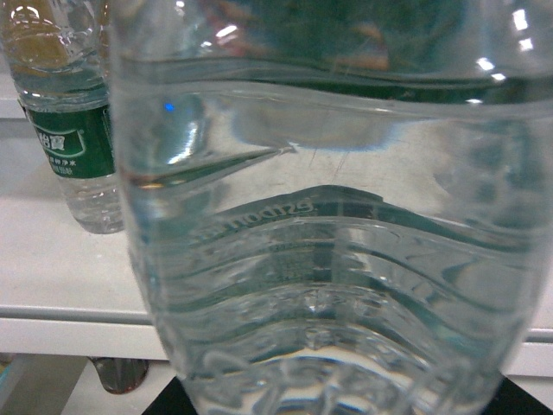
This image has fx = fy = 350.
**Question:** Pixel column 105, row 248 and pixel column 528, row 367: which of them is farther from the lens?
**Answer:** Pixel column 105, row 248 is the more distant one.

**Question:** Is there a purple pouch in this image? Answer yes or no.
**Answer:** no

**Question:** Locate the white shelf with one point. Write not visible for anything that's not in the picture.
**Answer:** column 60, row 269

